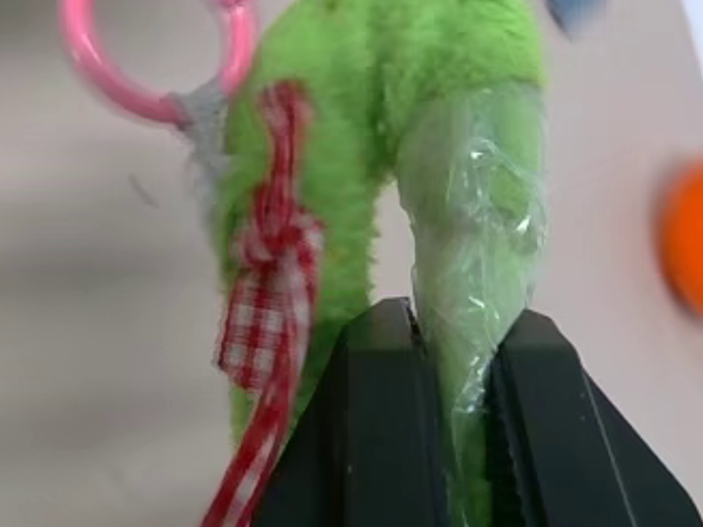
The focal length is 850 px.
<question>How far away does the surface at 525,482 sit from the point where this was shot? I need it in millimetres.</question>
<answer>66</answer>
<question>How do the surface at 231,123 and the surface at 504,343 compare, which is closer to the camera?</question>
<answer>surface at 504,343</answer>
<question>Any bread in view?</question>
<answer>no</answer>
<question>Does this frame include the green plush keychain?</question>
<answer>yes</answer>
